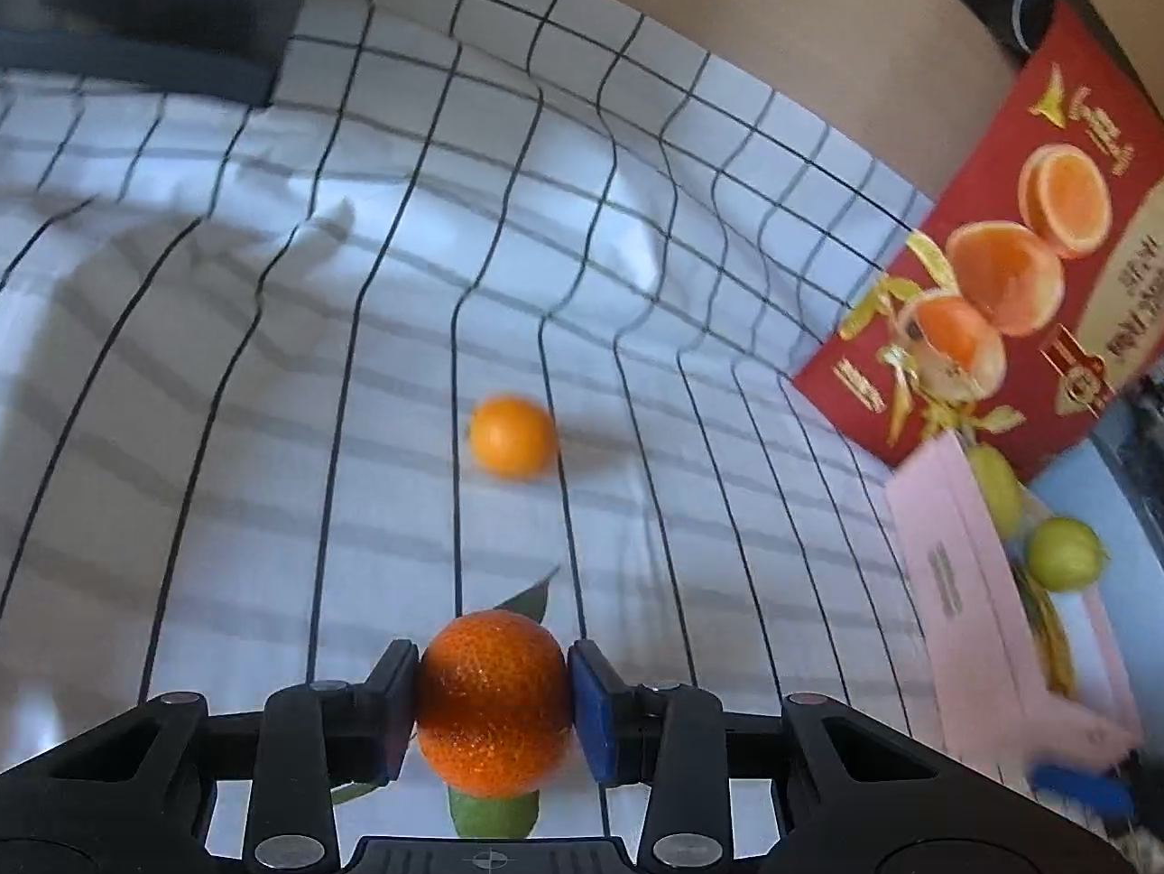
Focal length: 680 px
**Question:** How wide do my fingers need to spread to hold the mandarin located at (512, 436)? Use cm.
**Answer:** 3.3

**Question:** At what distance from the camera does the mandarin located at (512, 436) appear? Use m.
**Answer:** 0.249

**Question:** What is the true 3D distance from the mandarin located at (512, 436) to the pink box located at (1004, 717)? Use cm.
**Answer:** 27.9

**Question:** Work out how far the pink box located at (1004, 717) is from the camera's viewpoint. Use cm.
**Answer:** 24.7

